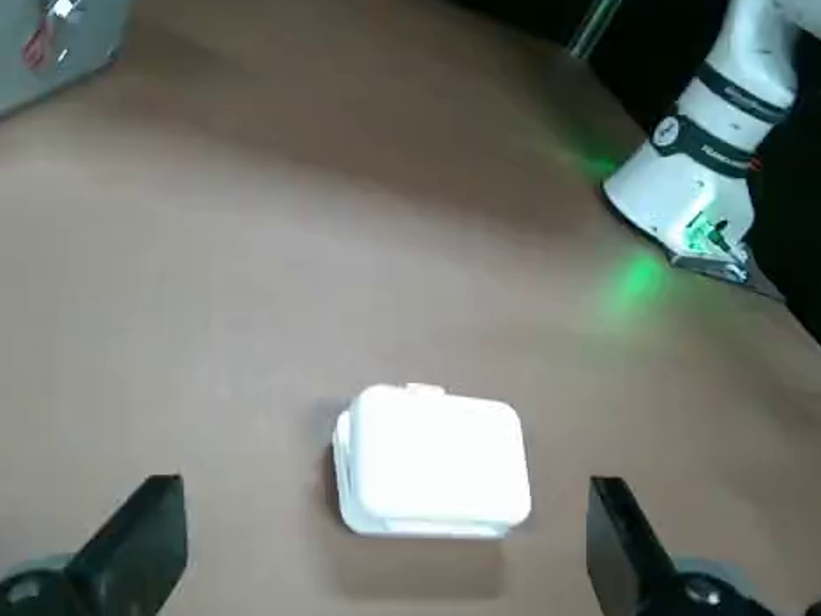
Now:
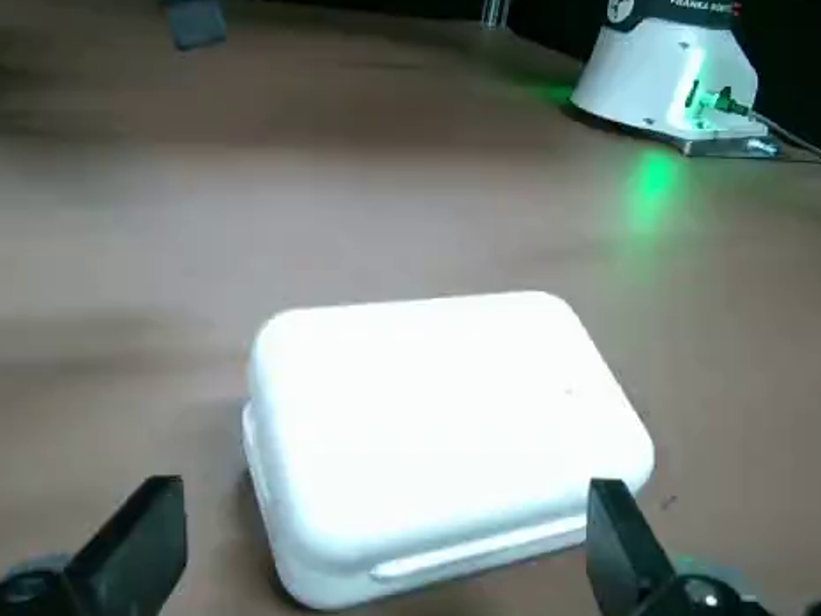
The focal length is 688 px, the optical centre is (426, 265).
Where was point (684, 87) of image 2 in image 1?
[689, 213]
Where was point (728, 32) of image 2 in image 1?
[740, 181]
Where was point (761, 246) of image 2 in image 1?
[681, 370]
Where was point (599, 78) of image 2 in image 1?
[630, 182]
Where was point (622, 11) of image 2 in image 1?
[666, 139]
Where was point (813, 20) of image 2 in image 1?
[812, 188]
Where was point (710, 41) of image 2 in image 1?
[721, 186]
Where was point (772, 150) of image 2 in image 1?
[743, 277]
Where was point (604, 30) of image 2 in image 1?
[647, 147]
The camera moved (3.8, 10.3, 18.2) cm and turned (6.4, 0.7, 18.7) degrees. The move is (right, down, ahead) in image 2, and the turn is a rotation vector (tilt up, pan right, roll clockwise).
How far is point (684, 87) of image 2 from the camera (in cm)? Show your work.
Match in image 1: (689, 213)
Lens distortion: small
Without the rotation = (689, 213) rotated by (-6.4, -0.7, -18.7) degrees = (659, 210)
Disparity in y = 210 − 87 = 123 px
Pixels from centre = 210 − 265 = -55 px
Depth = (focal length × move down − pixels from centre × move ahead) ÷ disparity = (688 × 10.3 − (-55) × 18.2) ÷ 123 = (7086.4 − (-1001)) ÷ 123 = 8087.4 ÷ 123 = 65.8 cm
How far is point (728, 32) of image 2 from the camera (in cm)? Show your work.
Match in image 1: (740, 181)
Lens distortion: small
Without the rotation = (740, 181) rotated by (-6.4, -0.7, -18.7) degrees = (695, 164)
Disparity in y = 164 − 32 = 132 px
Pixels from centre = 164 − 265 = -101 px
Depth = (focal length × move down − pixels from centre × move ahead) ÷ disparity = (688 × 10.3 − (-101) × 18.2) ÷ 132 = (7086.4 − (-1838.2)) ÷ 132 = 8924.6 ÷ 132 = 67.6 cm
